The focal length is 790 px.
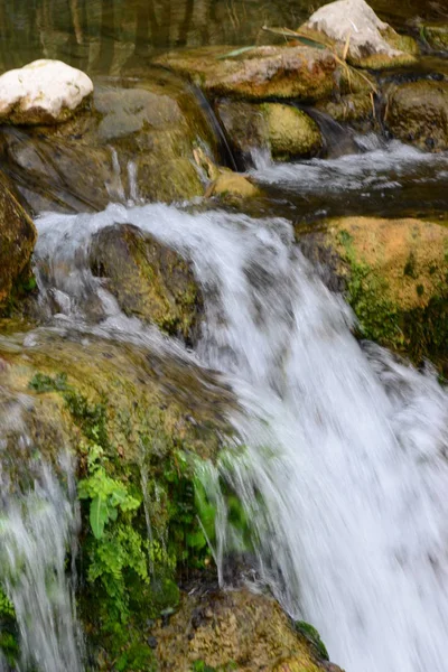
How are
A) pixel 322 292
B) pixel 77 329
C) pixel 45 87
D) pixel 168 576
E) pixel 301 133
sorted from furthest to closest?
1. pixel 301 133
2. pixel 45 87
3. pixel 322 292
4. pixel 77 329
5. pixel 168 576

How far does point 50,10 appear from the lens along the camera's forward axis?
1037 centimetres

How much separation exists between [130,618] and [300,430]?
1534 mm

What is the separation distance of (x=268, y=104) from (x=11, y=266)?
3.92 meters

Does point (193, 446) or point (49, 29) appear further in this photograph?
point (49, 29)

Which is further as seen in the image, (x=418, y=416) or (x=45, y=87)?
(x=45, y=87)

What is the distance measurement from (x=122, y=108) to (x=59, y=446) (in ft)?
14.3

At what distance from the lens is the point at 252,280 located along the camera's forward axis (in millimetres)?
5059

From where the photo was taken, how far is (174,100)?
689 cm

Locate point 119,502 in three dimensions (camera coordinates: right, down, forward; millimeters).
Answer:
(-395, 628, 3000)

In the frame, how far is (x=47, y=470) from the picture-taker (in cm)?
291

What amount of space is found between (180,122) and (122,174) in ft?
2.88

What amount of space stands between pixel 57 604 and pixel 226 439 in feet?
3.35

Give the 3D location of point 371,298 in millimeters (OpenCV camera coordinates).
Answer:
(969, -247, 5227)

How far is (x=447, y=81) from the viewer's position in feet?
27.5

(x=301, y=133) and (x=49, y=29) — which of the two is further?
(x=49, y=29)

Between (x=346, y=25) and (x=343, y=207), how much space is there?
366 centimetres

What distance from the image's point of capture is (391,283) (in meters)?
5.24

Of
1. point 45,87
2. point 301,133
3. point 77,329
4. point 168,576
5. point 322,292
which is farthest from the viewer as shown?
point 301,133

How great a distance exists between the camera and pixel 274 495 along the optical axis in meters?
3.47

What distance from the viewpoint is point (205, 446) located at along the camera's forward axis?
3.38 metres

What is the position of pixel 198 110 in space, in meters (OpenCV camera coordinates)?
(-0.22, -2.01, 7.07)

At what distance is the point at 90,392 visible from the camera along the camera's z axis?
326 centimetres
